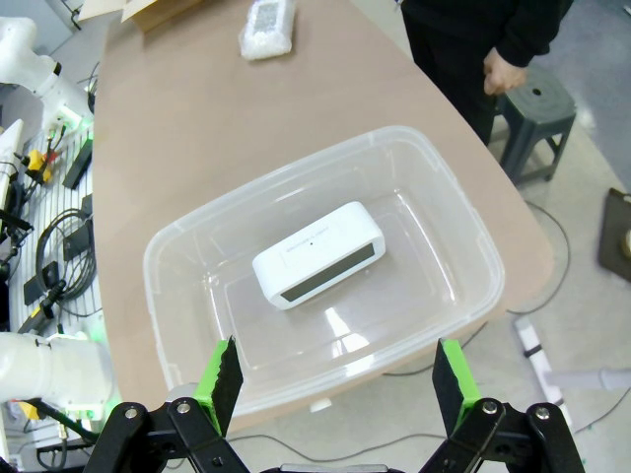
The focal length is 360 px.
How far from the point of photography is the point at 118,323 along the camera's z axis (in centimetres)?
45.6

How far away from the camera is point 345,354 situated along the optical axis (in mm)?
383

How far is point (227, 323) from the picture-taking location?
423mm

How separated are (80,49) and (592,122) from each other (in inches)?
165.01

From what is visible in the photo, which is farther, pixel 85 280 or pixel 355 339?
pixel 85 280

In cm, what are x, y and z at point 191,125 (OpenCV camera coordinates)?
(-21.1, -20.0, 55.9)

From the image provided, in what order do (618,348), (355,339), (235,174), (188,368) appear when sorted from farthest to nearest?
(618,348)
(235,174)
(355,339)
(188,368)

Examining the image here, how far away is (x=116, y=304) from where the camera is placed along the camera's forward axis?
1.538ft

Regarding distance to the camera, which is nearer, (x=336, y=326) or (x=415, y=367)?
(x=336, y=326)

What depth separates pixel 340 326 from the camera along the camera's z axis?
1.294 feet

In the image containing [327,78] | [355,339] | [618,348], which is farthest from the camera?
[618,348]

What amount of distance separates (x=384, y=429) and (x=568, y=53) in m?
2.20

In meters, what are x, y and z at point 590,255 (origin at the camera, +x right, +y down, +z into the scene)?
(1.106, 0.047, 1.151)

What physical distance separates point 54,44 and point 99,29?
80.4 centimetres

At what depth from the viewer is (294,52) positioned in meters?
0.57

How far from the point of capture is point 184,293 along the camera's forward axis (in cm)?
41.4

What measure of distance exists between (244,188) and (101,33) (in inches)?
145.27

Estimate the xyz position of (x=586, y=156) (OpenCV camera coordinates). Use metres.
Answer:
(1.250, -0.407, 1.292)

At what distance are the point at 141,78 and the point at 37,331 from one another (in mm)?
630

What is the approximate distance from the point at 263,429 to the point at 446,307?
1095 mm

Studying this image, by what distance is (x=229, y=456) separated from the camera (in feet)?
0.25

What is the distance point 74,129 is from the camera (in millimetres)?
871

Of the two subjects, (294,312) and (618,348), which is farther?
(618,348)
